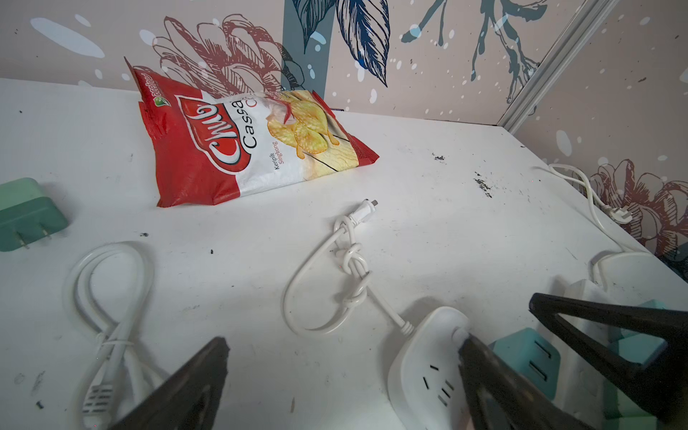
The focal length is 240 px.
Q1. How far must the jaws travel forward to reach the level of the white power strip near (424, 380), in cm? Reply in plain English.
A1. To be level with the white power strip near (424, 380), the gripper must still advance 4.6 centimetres.

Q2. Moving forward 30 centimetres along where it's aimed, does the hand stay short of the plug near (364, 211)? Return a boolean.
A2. false

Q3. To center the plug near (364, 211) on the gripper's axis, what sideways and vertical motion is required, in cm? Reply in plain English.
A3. The in-plane displacement from the gripper axis to the plug near (364, 211) amounts to 3.1 centimetres to the right and 5.1 centimetres down.

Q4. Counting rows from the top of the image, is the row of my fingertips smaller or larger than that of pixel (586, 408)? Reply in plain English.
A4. The row number is smaller for the fingertips.

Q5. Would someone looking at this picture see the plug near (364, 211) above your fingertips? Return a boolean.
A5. True.

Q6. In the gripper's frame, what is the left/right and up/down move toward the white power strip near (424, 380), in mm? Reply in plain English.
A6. The in-plane displacement from the gripper axis to the white power strip near (424, 380) amounts to 62 millimetres to the right and 100 millimetres down.

